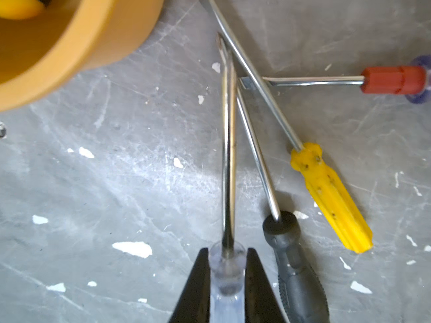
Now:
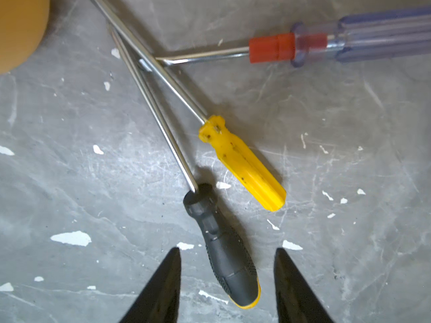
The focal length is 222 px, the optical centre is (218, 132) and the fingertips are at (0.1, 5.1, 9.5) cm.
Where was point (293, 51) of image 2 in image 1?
[421, 87]
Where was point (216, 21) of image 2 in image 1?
[328, 44]
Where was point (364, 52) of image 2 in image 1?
out of view
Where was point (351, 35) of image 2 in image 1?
out of view
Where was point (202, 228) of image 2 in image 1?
[280, 259]
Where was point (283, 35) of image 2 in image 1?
[409, 68]
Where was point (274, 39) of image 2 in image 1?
[399, 72]
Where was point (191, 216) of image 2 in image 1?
[271, 246]
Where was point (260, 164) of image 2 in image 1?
[352, 201]
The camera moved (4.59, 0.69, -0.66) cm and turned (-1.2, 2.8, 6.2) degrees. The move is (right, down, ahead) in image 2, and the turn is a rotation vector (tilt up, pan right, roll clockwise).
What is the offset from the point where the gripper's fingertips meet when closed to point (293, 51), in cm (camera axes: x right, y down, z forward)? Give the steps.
Same point in image 1: (421, 87)
Lens distortion: small
Without the rotation = (421, 87) rotated by (1.2, -2.8, -6.2) degrees = (397, 64)
Disparity in x = 397 - 293 = 104 px
Pixels from centre = 397 - 218 = 179 px
Depth = (focal length * move right - pixels from centre * move ahead) / disparity = (222 * 4.59 - 179 * (-0.66)) / 104 = (1018.98 - (-118.14)) / 104 = 1137.12 / 104 = 10.9 cm
Right of the camera: about 3.7 cm
Down from the camera: about -3.7 cm
Offset = (right, down, depth) - fingertips = (3.7, -3.7, 10.9) - (0.1, 5.1, 9.5) = (3.6, -8.8, 1.4) cm
Would the fingertips close on that exact spot? no
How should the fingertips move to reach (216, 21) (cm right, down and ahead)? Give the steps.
Same point in image 1: (328, 44)
Lens distortion: small
Without the rotation = (328, 44) rotated by (1.2, -2.8, -6.2) degrees = (306, 30)
Disparity in x = 306 - 216 = 90 px
Pixels from centre = 306 - 218 = 88 px
Depth = (focal length * move right - pixels from centre * move ahead) / disparity = (222 * 4.59 - 88 * (-0.66)) / 90 = (1018.98 - (-58.08)) / 90 = 1077.06 / 90 = 12.0 cm
Right of the camera: about -0.1 cm
Down from the camera: about -5.6 cm
Offset = (right, down, depth) - fingertips = (-0.1, -5.6, 12.0) - (0.1, 5.1, 9.5) = (-0.2, -10.7, 2.5) cm
Would the fingertips close on that exact spot? no
